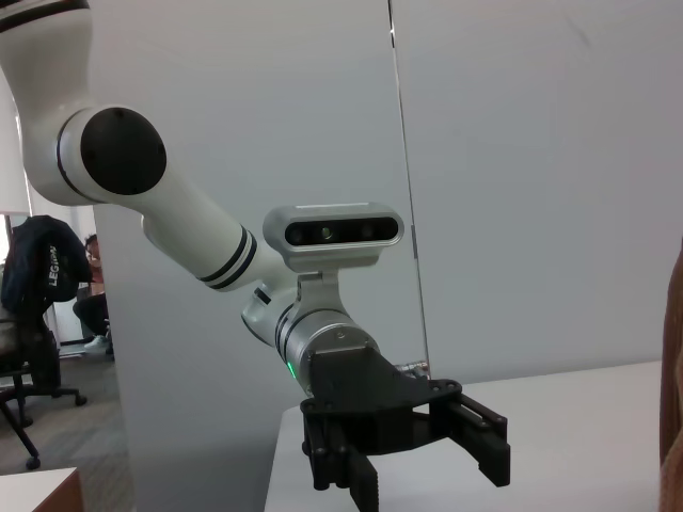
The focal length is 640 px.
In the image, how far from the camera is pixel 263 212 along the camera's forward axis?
832 mm

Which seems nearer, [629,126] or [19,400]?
[629,126]

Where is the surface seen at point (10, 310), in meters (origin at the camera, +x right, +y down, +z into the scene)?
(-1.719, 0.272, 3.315)

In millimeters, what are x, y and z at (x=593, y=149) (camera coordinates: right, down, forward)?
(310, -136, 824)

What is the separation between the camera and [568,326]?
84.4 centimetres

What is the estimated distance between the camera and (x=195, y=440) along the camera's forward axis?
843mm

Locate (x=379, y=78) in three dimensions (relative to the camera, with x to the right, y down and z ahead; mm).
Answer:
(39, -227, 820)

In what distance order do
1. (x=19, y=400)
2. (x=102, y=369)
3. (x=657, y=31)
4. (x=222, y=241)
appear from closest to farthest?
(x=222, y=241)
(x=657, y=31)
(x=19, y=400)
(x=102, y=369)

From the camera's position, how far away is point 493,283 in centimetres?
83.8

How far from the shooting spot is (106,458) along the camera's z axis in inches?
105.98

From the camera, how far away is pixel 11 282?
3.318m

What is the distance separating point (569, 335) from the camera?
0.845m

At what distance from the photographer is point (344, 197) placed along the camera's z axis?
829 mm

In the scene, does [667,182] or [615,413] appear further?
[667,182]

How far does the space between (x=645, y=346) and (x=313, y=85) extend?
1.785 feet

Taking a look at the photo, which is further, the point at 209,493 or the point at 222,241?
the point at 209,493

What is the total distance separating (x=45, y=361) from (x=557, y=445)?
3407mm

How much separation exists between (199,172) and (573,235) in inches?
19.13

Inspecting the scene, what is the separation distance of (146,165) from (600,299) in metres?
0.622

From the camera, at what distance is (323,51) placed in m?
0.819

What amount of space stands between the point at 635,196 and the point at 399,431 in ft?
1.981

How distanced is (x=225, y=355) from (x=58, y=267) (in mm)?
2987

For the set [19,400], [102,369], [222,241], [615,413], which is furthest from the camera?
[102,369]
